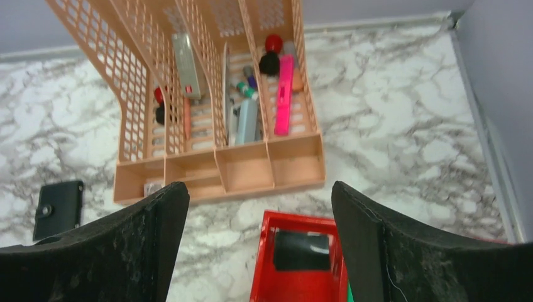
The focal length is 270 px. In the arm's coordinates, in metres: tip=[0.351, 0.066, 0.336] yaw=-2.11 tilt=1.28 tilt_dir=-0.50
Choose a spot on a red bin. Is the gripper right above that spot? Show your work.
Red bin: at (295, 285)
Going straight down, the gripper lands at: (291, 240)
Offset right in the image ≈ 0.005 m
Offset up in the image ≈ -0.066 m
Image right, in the arm's axes = (cos(yaw), sin(yaw)) = (cos(-2.11), sin(-2.11)) = (-0.513, -0.858)
Image up, in the arm's axes = (-sin(yaw), cos(yaw)) = (0.858, -0.513)
Move = offset right × image right + offset up × image up = 0.005 × (-0.513, -0.858) + (-0.066) × (0.858, -0.513) = (-0.059, 0.030) m
New position = tip + move = (0.351, 0.066) + (-0.059, 0.030) = (0.292, 0.096) m
Distance to move = √((-0.059)² + 0.030²) = 0.066 m
Lined up (within 0.02 m)? 0.066 ≥ 0.02, so no
